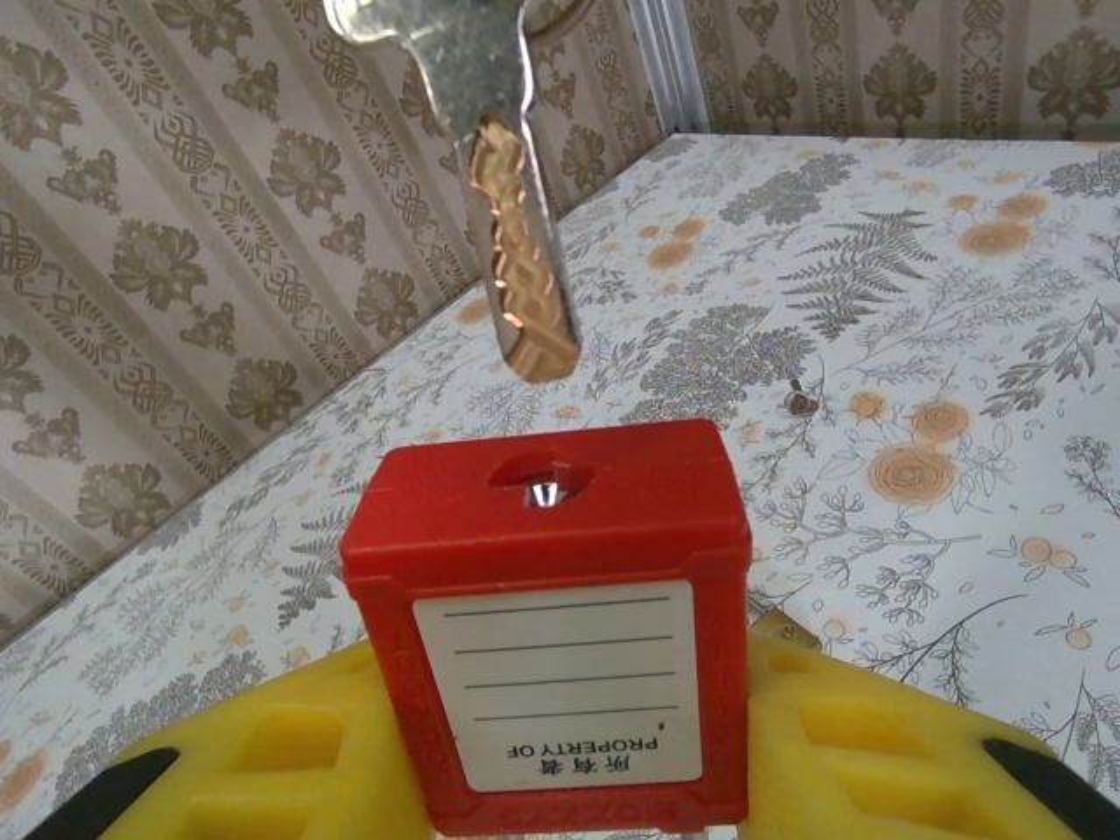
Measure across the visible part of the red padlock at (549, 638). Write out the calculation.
Actual size: about 3.7 cm
Edge pixels: (377, 654), (746, 621)
Apparent size = sqrt((746 - 377)^2 + (654 - 621)^2) = 370 px
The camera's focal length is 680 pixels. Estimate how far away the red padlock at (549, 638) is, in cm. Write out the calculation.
Distance = focal length * actual size / apparent size = 680 * 3.7 / 370 = 6.8 cm
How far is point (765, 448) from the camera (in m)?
0.39
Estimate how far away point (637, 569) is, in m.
0.06
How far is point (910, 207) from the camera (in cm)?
51.4
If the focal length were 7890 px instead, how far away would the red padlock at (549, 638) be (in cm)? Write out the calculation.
Distance = focal length * actual size / apparent size = 7890 * 3.7 / 370 = 78.9 cm
